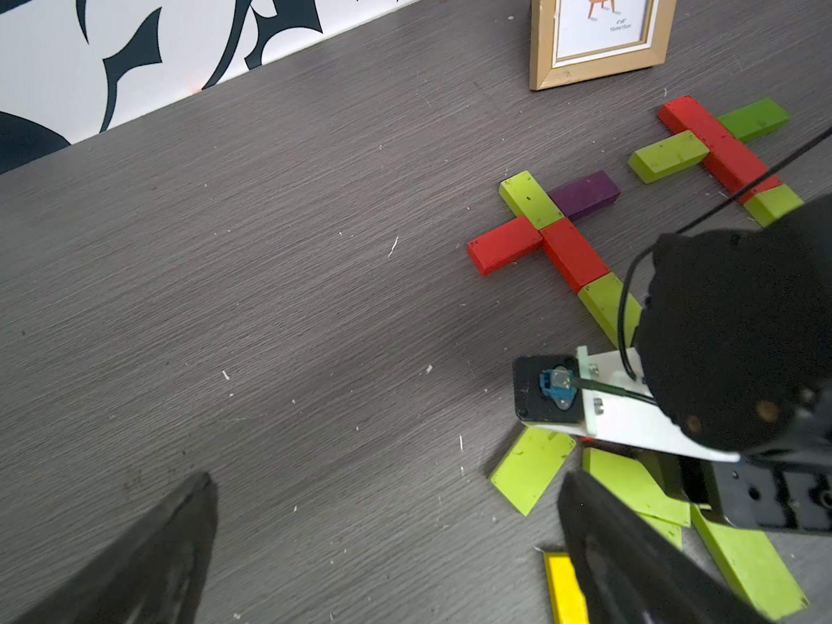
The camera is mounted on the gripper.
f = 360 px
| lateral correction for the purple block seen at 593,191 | right |
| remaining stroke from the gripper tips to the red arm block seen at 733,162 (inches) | 11.0 |
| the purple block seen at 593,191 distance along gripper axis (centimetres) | 27.2 |
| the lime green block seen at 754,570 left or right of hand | right |
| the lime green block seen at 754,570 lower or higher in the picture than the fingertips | lower |
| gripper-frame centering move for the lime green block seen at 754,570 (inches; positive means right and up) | (8.7, -5.8) |
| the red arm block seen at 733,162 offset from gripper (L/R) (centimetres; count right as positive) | 31.9 |
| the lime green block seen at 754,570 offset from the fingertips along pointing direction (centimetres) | 5.7 |
